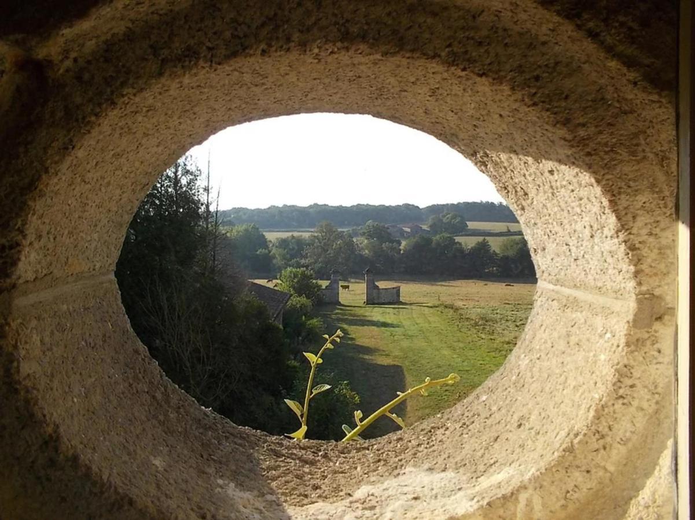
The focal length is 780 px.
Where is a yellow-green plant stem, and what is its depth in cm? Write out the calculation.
Position in the image: (397, 401)
Edge pixels: (342, 440), (455, 374)
Size in the image = sqrt((455 - 342)**2 + (440 - 374)**2) = 131 px
Real size ~ 15.0 cm
Distance = focal length * real size / size in the image = 780 * 15.0 / 131 = 89.3 cm
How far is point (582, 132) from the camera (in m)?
0.65
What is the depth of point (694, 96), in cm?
63.7
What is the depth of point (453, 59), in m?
0.65
